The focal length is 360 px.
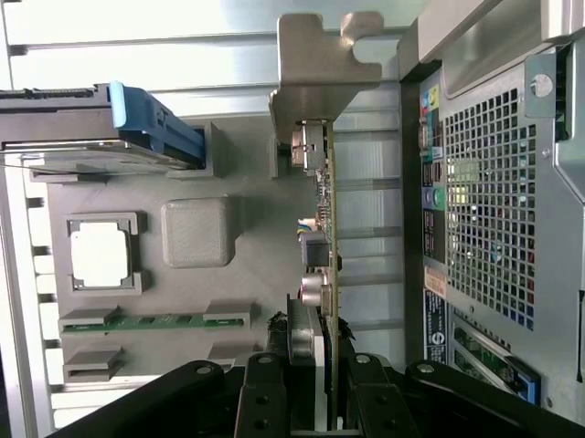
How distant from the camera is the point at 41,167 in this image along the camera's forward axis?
0.21 m

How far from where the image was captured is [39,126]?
0.13 metres

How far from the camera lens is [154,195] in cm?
28.3

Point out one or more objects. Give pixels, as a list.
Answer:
- gpu [325,201]

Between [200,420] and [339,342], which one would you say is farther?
[339,342]

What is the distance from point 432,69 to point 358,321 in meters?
0.20

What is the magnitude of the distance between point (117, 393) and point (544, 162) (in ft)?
1.13

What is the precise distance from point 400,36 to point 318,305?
0.804 ft

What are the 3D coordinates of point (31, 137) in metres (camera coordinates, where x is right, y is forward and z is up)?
(-0.099, 0.135, 0.033)

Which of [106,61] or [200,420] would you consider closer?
[200,420]

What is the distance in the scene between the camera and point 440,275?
254mm

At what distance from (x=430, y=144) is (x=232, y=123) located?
5.90 inches

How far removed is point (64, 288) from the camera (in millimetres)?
287

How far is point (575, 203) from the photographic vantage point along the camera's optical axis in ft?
0.43

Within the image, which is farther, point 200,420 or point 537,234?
point 537,234

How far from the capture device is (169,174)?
0.802ft

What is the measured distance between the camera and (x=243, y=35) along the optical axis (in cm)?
28.1

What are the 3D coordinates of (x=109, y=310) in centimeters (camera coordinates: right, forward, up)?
(-14.4, 28.3, -6.9)
